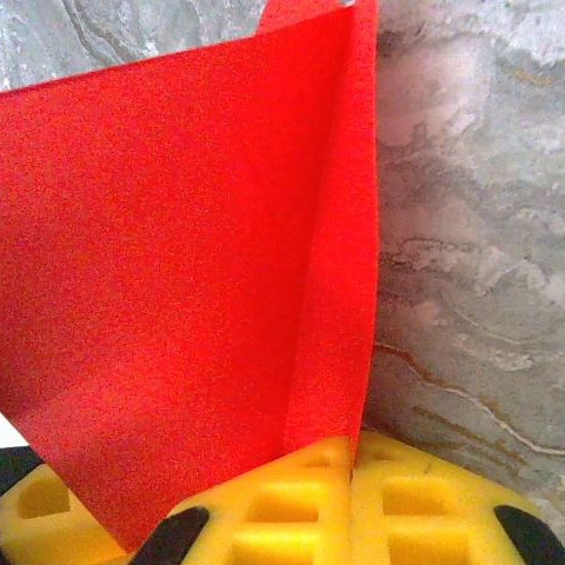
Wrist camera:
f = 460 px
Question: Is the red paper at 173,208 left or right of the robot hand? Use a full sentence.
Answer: Aligning the TCP with the red paper at 173,208 requires a shift to the left.

